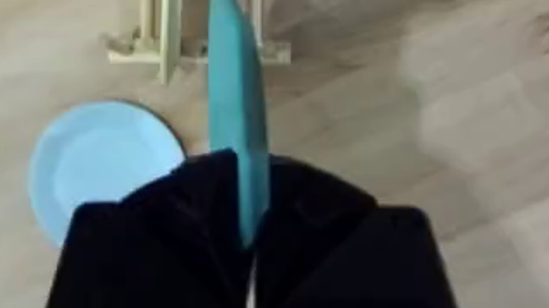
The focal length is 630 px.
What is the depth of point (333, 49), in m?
0.44
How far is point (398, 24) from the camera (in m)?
0.44
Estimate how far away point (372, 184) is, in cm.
44.3
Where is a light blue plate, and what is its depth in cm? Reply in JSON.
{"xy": [107, 148], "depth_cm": 44.9}
